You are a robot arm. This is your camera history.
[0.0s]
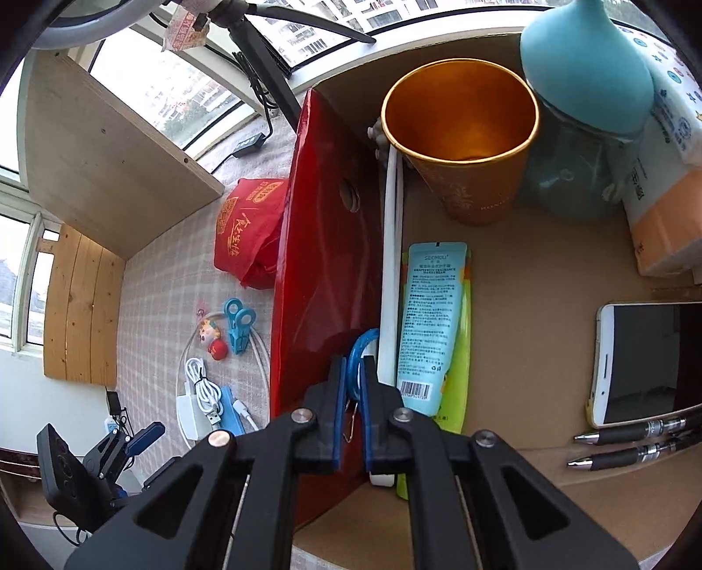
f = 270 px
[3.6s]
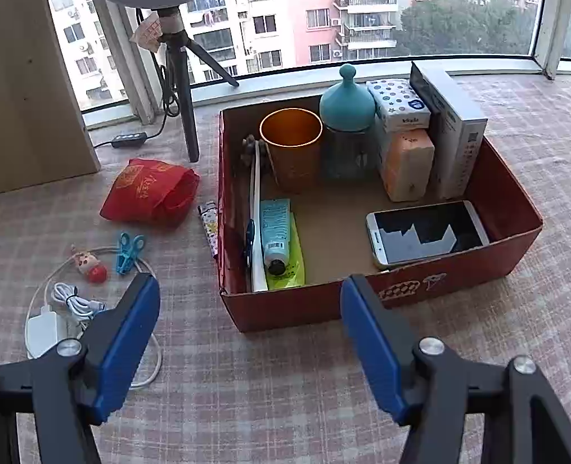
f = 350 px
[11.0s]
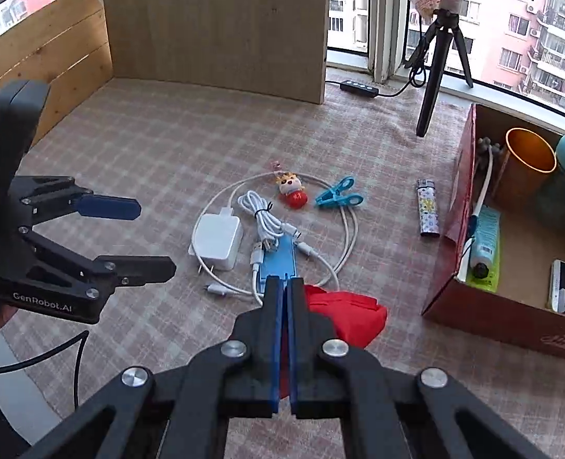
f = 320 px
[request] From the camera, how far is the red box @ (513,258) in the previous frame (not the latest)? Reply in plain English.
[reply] 29.6 centimetres or so.
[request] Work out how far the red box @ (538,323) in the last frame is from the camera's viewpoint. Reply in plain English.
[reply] The depth is 19.0 centimetres.
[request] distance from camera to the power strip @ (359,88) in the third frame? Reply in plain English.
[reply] 48.0 centimetres, roughly.
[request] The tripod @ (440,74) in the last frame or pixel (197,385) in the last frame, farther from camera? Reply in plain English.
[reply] The tripod @ (440,74) in the last frame is deeper.
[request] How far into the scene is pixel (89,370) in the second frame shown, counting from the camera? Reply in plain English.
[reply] It's about 6.8 centimetres away.
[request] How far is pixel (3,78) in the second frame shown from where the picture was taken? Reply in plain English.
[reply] 35.8 centimetres, roughly.
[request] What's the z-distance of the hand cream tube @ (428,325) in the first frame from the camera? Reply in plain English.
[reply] It's 14.1 centimetres away.
